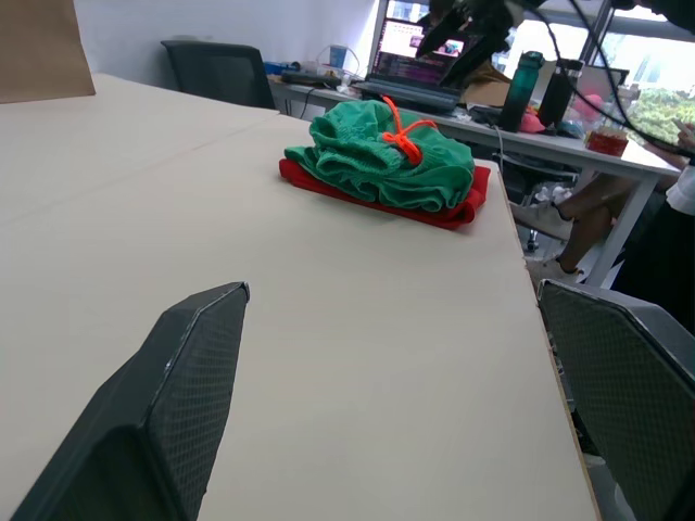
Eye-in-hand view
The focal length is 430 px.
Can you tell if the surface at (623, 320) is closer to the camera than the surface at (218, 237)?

Yes.

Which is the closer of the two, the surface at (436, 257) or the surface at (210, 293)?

The surface at (210, 293).

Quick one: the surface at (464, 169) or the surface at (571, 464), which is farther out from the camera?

The surface at (464, 169).

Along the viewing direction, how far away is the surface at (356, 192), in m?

Approximately 0.450m.

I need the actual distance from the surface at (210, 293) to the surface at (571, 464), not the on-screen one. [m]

Approximately 0.197m.

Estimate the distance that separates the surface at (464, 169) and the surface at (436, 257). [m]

Approximately 0.114m.

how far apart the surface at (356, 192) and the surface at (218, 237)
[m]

Approximately 0.173m.

